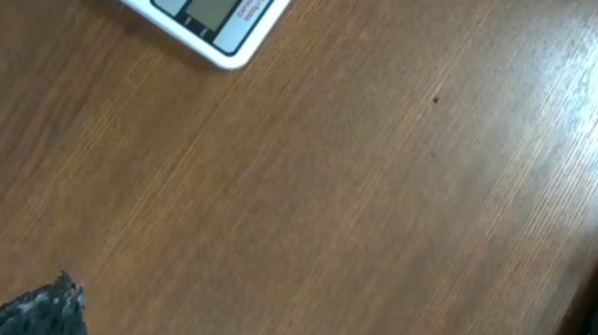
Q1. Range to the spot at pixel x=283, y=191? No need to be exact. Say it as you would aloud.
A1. Three hundred twenty-four millimetres.

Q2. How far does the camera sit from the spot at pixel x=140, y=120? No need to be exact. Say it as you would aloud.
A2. Three hundred twenty-one millimetres.

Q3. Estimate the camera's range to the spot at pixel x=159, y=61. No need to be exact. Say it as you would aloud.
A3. Three hundred twenty-three millimetres.

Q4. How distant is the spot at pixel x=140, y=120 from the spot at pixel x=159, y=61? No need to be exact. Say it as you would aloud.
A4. Thirty-six millimetres.

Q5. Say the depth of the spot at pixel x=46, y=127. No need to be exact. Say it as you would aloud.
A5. Three hundred eighteen millimetres.

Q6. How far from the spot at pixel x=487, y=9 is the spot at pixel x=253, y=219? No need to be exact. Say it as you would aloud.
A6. One hundred ninety-eight millimetres.

